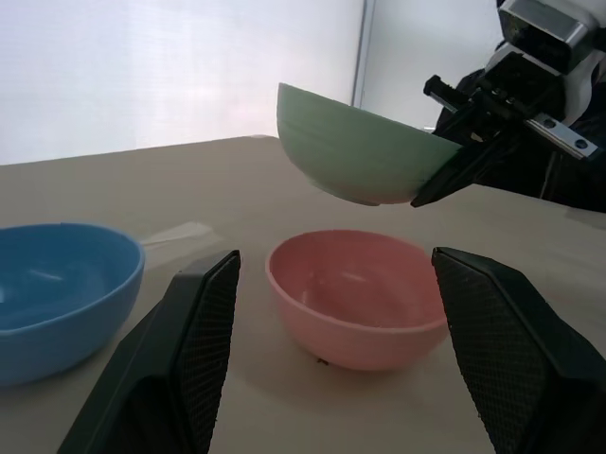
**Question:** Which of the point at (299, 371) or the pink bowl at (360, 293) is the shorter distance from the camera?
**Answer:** the point at (299, 371)

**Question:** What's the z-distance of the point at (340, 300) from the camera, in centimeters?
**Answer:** 29.9 centimeters

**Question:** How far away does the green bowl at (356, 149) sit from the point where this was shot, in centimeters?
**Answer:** 21.3 centimeters

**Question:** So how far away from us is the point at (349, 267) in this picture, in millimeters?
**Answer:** 322 millimeters

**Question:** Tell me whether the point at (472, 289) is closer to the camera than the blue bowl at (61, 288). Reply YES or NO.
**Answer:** YES

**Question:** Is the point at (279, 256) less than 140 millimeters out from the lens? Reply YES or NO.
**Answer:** NO

